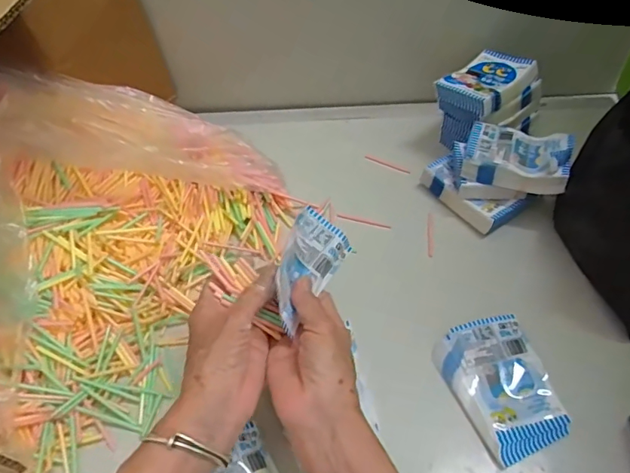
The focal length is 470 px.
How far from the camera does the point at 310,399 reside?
0.320 meters

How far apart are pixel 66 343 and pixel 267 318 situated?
204 mm

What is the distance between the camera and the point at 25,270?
397 millimetres

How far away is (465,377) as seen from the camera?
425 mm

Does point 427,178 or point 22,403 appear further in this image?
point 427,178

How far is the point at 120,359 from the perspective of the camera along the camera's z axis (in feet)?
1.495

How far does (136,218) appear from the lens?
530mm

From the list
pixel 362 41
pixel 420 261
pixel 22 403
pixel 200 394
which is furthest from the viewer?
pixel 362 41

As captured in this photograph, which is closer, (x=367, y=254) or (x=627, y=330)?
(x=627, y=330)

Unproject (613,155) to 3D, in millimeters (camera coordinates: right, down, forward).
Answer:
(263, -71, 418)

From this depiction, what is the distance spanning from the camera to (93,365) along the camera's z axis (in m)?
0.450

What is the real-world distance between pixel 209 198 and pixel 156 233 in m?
0.071

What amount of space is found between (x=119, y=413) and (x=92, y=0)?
0.450 m

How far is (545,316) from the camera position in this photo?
47.3cm

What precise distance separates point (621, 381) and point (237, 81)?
0.690m

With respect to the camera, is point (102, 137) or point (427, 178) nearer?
point (102, 137)

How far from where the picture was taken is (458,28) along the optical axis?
867 millimetres

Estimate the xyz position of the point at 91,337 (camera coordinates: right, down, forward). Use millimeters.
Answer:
(-218, 98, 462)

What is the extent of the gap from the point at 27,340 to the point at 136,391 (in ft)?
0.350

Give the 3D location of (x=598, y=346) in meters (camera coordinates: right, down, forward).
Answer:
(0.264, 0.103, 0.440)

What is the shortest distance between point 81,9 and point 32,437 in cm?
45.0

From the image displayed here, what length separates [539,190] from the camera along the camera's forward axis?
1.655 ft

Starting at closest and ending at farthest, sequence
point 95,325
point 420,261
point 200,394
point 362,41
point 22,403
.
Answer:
point 200,394 < point 22,403 < point 95,325 < point 420,261 < point 362,41
